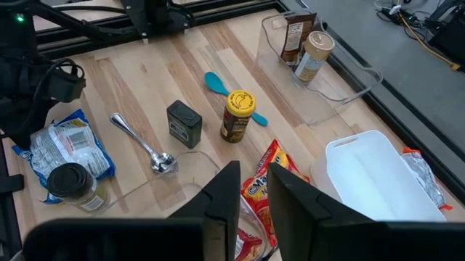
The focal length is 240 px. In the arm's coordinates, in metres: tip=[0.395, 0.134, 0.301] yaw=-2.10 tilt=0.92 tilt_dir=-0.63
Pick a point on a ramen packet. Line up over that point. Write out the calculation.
Ramen packet: pixel (254, 191)
Going straight down, the gripper lands at: (214, 246)
Error right in the image ≈ 0.057 m
Error up in the image ≈ 0.075 m
Image right, in the arm's axes = (cos(yaw), sin(yaw)) = (cos(-2.10), sin(-2.10)) = (-0.505, -0.863)
Image up, in the arm's axes = (-sin(yaw), cos(yaw)) = (0.863, -0.505)
Move = error right × image right + error up × image up = 0.057 × (-0.505, -0.863) + 0.075 × (0.863, -0.505) = (0.036, -0.087) m
New position = tip + move = (0.395, 0.134) + (0.036, -0.087) = (0.431, 0.047) m
Distance to move = √(0.036² + (-0.087)²) = 0.094 m
Lined up before moving (within 0.02 m)? 0.094 ≥ 0.02, so no
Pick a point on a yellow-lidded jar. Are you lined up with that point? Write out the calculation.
Yellow-lidded jar: pixel (241, 104)
Going straight down, the gripper lands at: (214, 246)
Error right in the image ≈ 0.029 m
Error up in the image ≈ 0.200 m
Image right, in the arm's axes = (cos(yaw), sin(yaw)) = (cos(-2.10), sin(-2.10)) = (-0.505, -0.863)
Image up, in the arm's axes = (-sin(yaw), cos(yaw)) = (0.863, -0.505)
Move = error right × image right + error up × image up = 0.029 × (-0.505, -0.863) + 0.200 × (0.863, -0.505) = (0.158, -0.126) m
New position = tip + move = (0.395, 0.134) + (0.158, -0.126) = (0.553, 0.008) m
Distance to move = √(0.158² + (-0.126)²) = 0.202 m
Lined up (within 0.02 m)? 0.202 ≥ 0.02, so no
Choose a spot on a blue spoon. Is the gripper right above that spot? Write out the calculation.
Blue spoon: pixel (213, 82)
Going straight down, the gripper lands at: (214, 246)
Error right in the image ≈ -0.017 m
Error up in the image ≈ 0.333 m
Image right, in the arm's axes = (cos(yaw), sin(yaw)) = (cos(-2.10), sin(-2.10)) = (-0.505, -0.863)
Image up, in the arm's axes = (-sin(yaw), cos(yaw)) = (0.863, -0.505)
Move = error right × image right + error up × image up = -0.017 × (-0.505, -0.863) + 0.333 × (0.863, -0.505) = (0.296, -0.153) m
New position = tip + move = (0.395, 0.134) + (0.296, -0.153) = (0.691, -0.019) m
Distance to move = √(0.296² + (-0.153)²) = 0.333 m
Lined up (within 0.02 m)? 0.333 ≥ 0.02, so no
